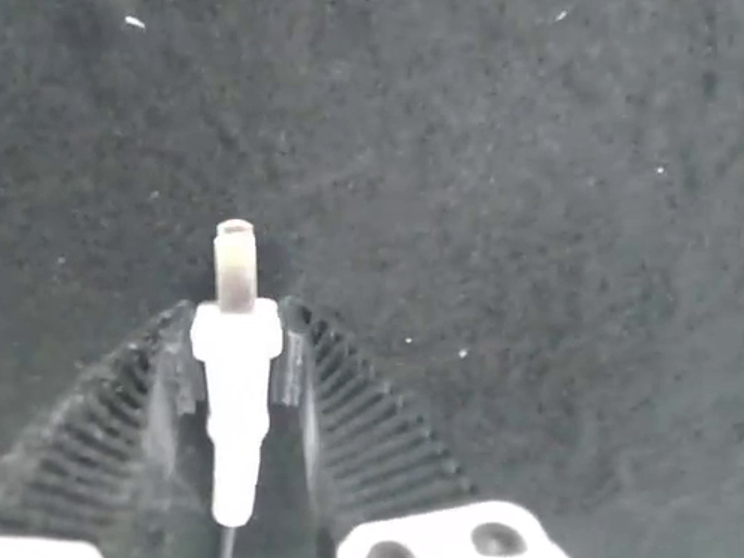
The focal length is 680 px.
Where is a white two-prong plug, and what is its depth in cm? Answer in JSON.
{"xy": [233, 379], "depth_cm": 11.9}
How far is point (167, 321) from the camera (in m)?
0.12
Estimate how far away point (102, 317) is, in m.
0.13
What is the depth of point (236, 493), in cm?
12.7
